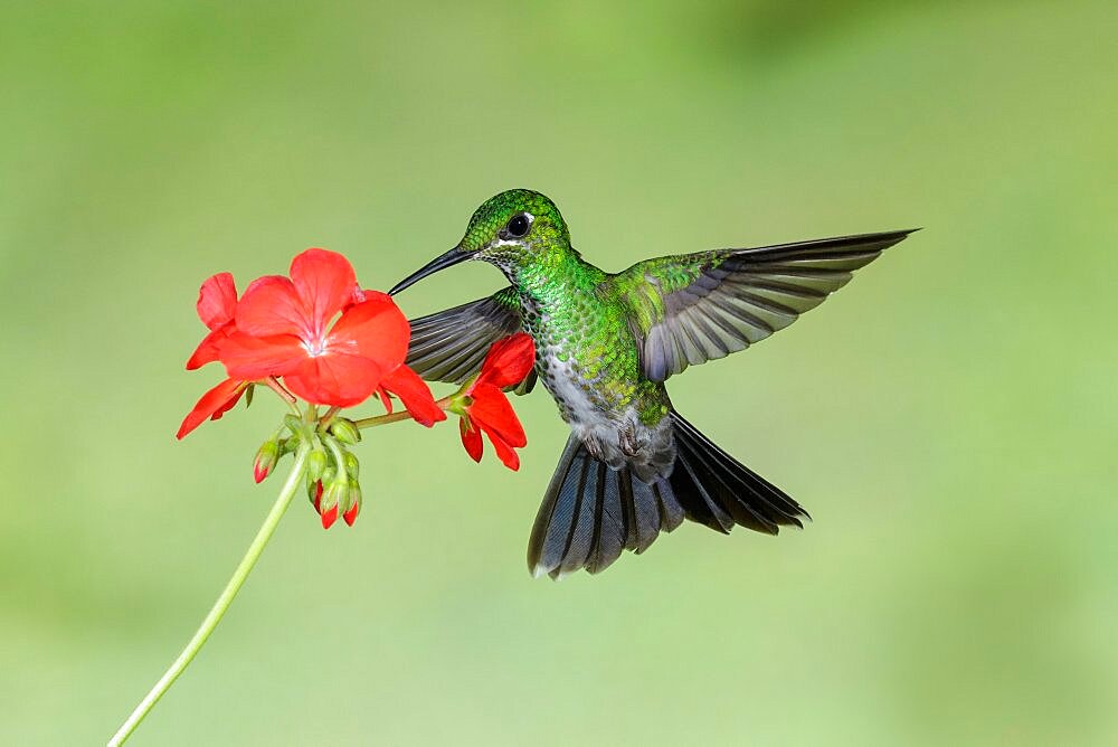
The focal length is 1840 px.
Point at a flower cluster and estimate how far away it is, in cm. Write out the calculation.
Position in the image: (338, 374)
Endpoints: (207, 337), (522, 431)
Size in the image = sqrt((522 - 207)^2 + (431 - 337)^2) = 329 px
True size: about 6.5 cm
Distance = focal length * true size / size in the image = 1840 * 6.5 / 329 = 36.4 cm
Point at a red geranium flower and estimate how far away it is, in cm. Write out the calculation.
Position in the image: (311, 334)
Endpoints: (235, 321), (407, 346)
Size in the image = sqrt((407 - 235)^2 + (346 - 321)^2) = 174 px
True size: about 3.4 cm
Distance = focal length * true size / size in the image = 1840 * 3.4 / 174 = 36.0 cm
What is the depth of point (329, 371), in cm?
35.5
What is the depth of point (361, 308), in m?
0.367
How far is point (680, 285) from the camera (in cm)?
47.9
